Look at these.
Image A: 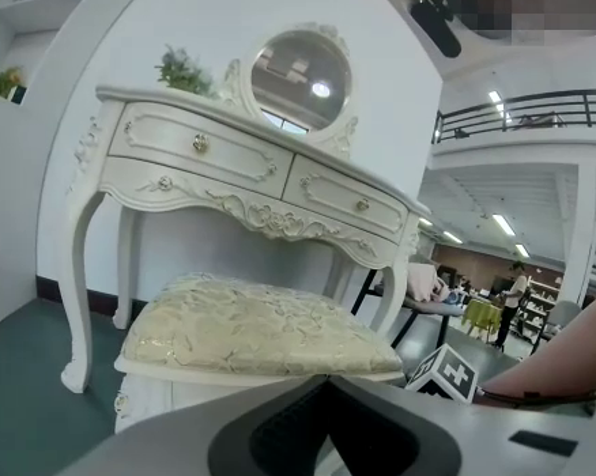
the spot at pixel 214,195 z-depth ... 43 centimetres
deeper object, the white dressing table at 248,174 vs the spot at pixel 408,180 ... the spot at pixel 408,180
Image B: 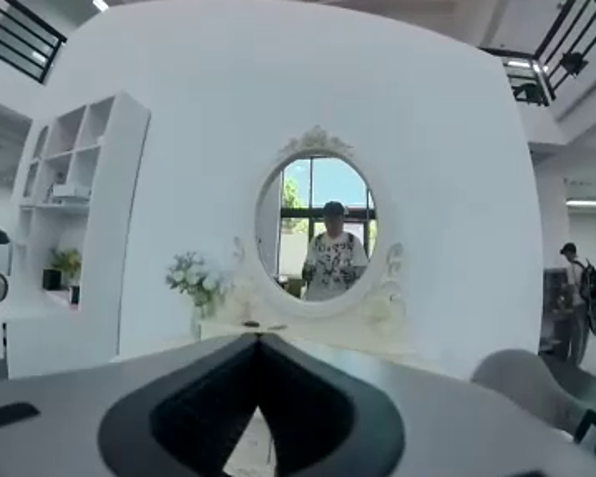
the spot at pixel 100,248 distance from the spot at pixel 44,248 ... 67 centimetres
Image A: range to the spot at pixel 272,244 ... 92 centimetres
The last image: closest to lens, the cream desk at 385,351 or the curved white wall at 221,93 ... the cream desk
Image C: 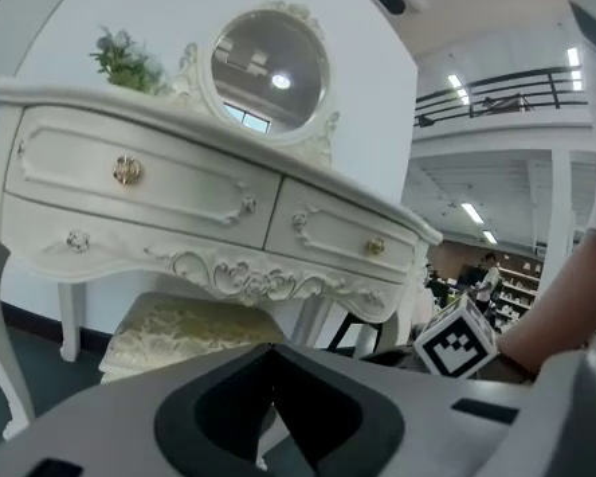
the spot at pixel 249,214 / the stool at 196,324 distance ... 24 centimetres
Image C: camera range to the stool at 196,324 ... 33 centimetres
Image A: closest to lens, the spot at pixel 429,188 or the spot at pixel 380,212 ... the spot at pixel 380,212
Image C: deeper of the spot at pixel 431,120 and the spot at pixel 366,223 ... the spot at pixel 431,120
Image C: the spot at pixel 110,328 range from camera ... 49 centimetres
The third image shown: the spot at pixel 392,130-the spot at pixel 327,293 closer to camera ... the spot at pixel 327,293
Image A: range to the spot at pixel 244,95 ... 78 centimetres
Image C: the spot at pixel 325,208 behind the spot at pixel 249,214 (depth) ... 5 centimetres
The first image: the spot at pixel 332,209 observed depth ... 52 centimetres
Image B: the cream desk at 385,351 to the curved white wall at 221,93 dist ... 125 centimetres
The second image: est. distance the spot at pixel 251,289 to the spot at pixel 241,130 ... 67 centimetres
